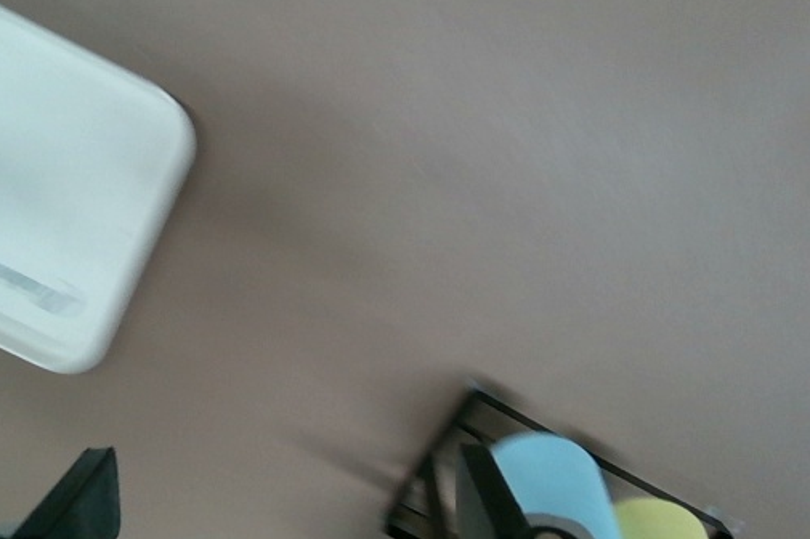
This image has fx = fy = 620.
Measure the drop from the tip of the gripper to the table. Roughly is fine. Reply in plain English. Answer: I'd estimate 0.27 meters.
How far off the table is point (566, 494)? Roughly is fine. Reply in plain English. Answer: Its height is 0.11 meters.
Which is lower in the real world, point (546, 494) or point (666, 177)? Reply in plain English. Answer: Point (666, 177) is lower.
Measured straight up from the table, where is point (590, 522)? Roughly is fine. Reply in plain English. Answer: Its height is 0.12 meters.
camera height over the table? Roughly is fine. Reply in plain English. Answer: The camera is at 0.42 meters.
